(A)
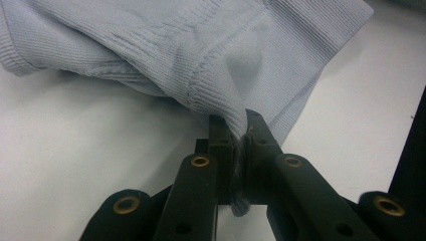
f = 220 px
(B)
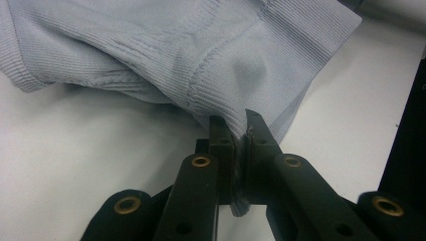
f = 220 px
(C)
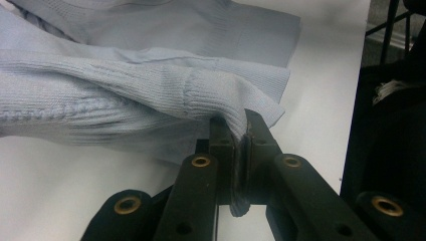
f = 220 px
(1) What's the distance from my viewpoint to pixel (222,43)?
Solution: about 22.9cm
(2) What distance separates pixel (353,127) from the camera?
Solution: about 23.7cm
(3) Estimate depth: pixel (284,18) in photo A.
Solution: about 13.0cm
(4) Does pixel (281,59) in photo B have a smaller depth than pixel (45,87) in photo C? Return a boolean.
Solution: false
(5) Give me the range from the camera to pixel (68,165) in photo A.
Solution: about 11.0cm
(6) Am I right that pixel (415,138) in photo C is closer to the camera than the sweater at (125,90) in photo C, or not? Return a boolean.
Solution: false
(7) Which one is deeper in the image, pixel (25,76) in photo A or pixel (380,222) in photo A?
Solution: pixel (25,76) in photo A
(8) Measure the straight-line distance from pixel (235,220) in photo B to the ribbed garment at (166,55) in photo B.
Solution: about 9.3cm
